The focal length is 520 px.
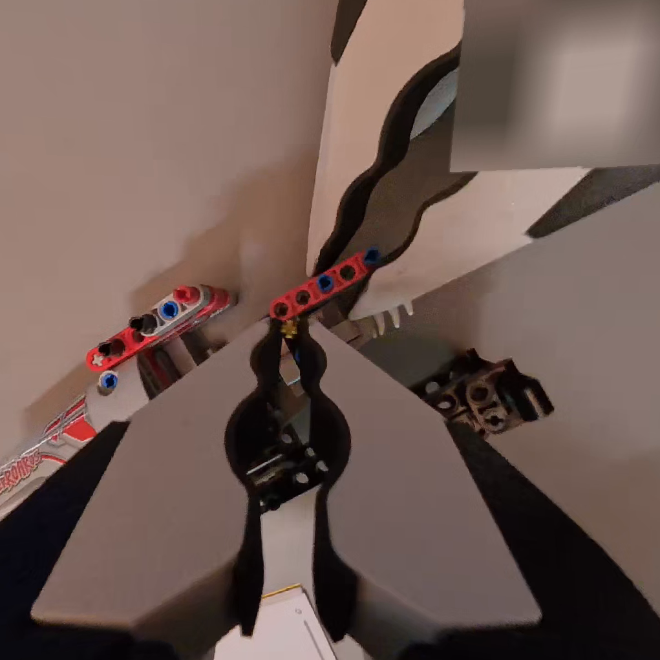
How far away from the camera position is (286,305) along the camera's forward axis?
168 millimetres

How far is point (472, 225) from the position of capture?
0.445 feet

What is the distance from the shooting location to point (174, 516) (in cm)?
7.4

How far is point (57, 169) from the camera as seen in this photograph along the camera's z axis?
189mm

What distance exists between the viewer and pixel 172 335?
6.67 inches

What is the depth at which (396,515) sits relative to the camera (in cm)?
7.7

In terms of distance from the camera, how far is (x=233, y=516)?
0.074m
